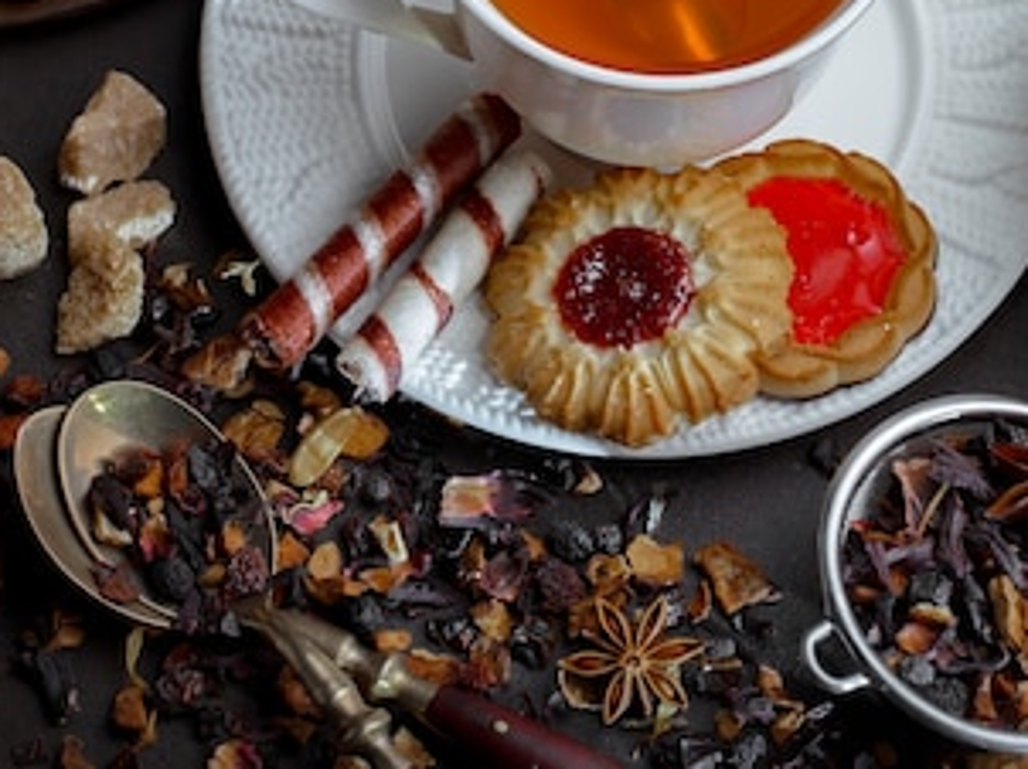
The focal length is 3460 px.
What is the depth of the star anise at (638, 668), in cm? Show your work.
Opposite edges: (557, 660), (695, 660)
Real span ≈ 2.6 cm
Span in pixels = 695 − 557 = 138 px
Depth = focal length × real span ÷ span in pixels = 3460 × 2.6 ÷ 138 = 65.2 cm
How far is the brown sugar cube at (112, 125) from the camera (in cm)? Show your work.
Opposite edges: (149, 88), (73, 192)
Real span ≈ 2.5 cm
Span in pixels = √((149 − 73)² + (192 − 88)²) = 129 px
Depth = focal length × real span ÷ span in pixels = 3460 × 2.5 ÷ 129 = 67.1 cm
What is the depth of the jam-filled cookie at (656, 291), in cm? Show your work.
Opposite edges: (485, 308), (790, 308)
Real span ≈ 5.6 cm
Span in pixels = 790 − 485 = 305 px
Depth = focal length × real span ÷ span in pixels = 3460 × 5.6 ÷ 305 = 63.5 cm
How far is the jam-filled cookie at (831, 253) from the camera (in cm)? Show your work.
Opposite edges: (804, 140), (804, 401)
Real span ≈ 4.9 cm
Span in pixels = 401 − 140 = 261 px
Depth = focal length × real span ÷ span in pixels = 3460 × 4.9 ÷ 261 = 65.0 cm
